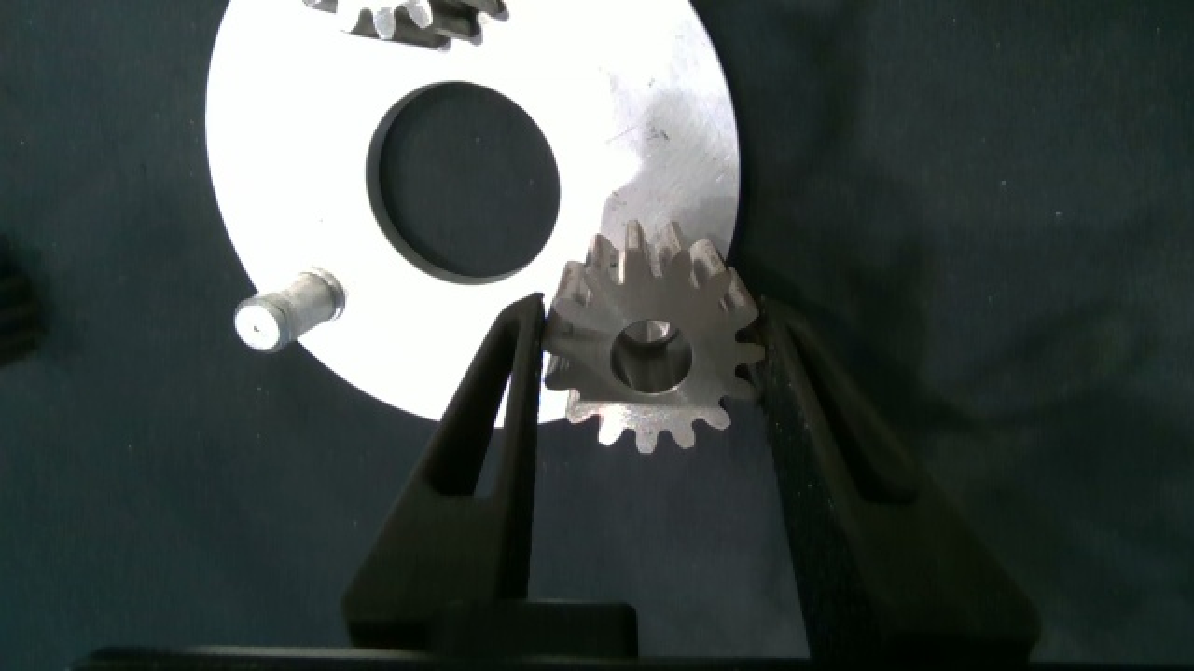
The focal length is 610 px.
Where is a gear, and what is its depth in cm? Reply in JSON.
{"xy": [653, 306], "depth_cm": 11.3}
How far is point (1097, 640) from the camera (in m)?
0.189
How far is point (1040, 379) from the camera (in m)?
0.161
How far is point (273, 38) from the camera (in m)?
0.147
